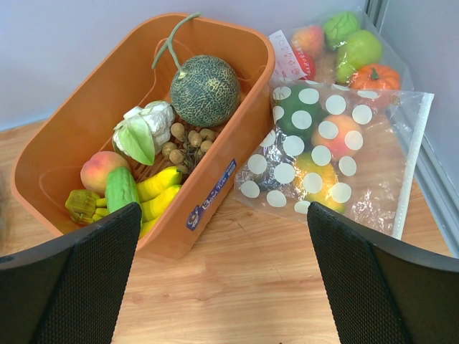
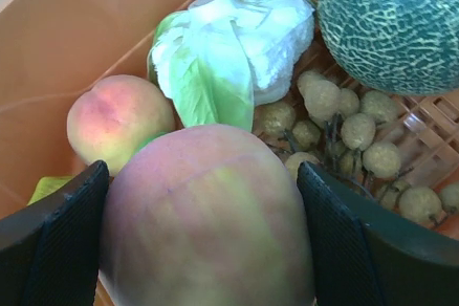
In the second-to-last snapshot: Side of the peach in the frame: right.
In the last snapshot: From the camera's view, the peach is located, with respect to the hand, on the left.
